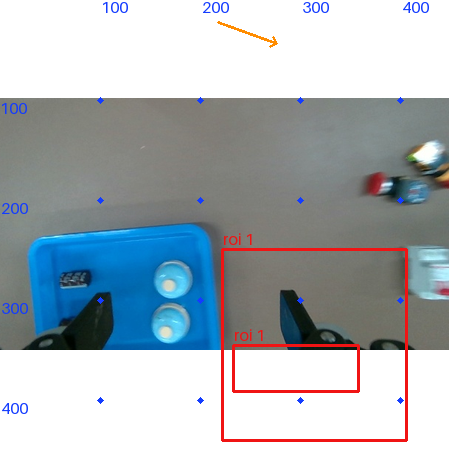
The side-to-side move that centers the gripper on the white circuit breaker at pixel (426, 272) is 32.9 cm right.
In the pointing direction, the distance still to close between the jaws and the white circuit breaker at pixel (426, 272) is 24.7 cm.
